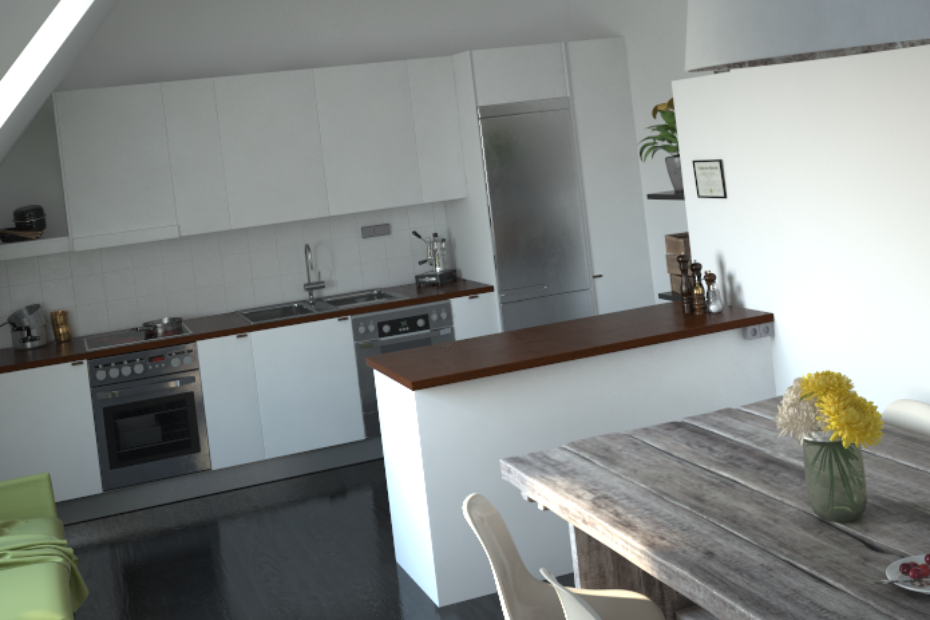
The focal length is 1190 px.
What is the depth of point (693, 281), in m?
5.50
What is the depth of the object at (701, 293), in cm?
544.5
